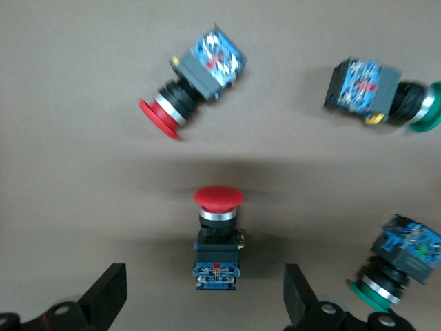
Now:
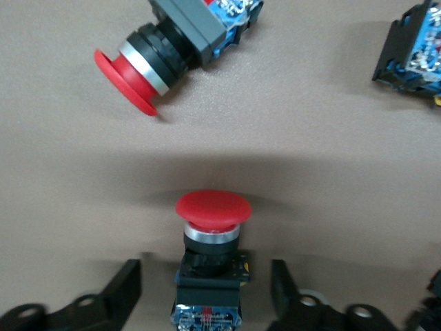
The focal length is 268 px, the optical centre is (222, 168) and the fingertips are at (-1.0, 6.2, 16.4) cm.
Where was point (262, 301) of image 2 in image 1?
[255, 262]
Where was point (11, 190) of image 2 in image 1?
[76, 191]
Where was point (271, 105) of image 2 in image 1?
[254, 126]
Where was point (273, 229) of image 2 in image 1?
[260, 211]
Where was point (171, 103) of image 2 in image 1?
[186, 128]
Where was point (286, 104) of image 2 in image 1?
[265, 125]
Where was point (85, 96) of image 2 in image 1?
[127, 125]
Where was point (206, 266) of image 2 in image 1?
[215, 236]
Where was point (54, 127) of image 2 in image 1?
[106, 146]
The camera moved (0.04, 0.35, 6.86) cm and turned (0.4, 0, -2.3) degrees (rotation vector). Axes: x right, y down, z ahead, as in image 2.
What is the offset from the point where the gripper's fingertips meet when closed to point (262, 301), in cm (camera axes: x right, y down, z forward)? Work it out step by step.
Same point in image 1: (255, 262)
Lens distortion: small
Corrected for the turn = (255, 262) rotated by (-0.4, 0, 2.3) degrees = (251, 265)
Parallax in y = 265 - 301 = -36 px
Pixels from centre = 265 - 168 = 97 px
Depth = (focal length · move down - pixels from centre · move ahead) / parallax = (268 · 0.35 - 97 · 6.86) / (-36) = (93.8 - 665.42) / (-36) = -571.62 / (-36) = 15.9 cm
Right of the camera = (x - centre x) · depth / focal length = (262 - 222) · 15.9 / 268 = 2.4 cm
Down from the camera = (y - centre y) · depth / focal length = (301 - 168) · 15.9 / 268 = 7.9 cm
Offset = (right, down, depth) - fingertips = (2.4, 7.9, 15.9) - (-1.0, 6.2, 16.4) = (3.4, 1.7, -0.5) cm
Between the fingers? maybe
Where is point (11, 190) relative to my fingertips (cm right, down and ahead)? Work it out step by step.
Same point in image 1: (76, 191)
Lens distortion: small
Corrected for the turn = (76, 191) rotated by (-0.4, 0, 2.3) degrees = (75, 187)
Parallax in x = 75 - 11 = 64 px
Pixels from centre = 75 - 222 = -147 px
Depth = (focal length · move right - pixels from centre · move ahead) / parallax = (268 · 0.04 - (-147) · 6.86) / 64 = (10.72 - (-1008.42)) / 64 = 1019.14 / 64 = 15.9 cm
Right of the camera ≈ -12.7 cm
Down from the camera ≈ 1.3 cm
Offset = (right, down, depth) - fingertips = (-12.7, 1.3, 15.9) - (-1.0, 6.2, 16.4) = (-11.7, -4.9, -0.5) cm
Between the fingers? no
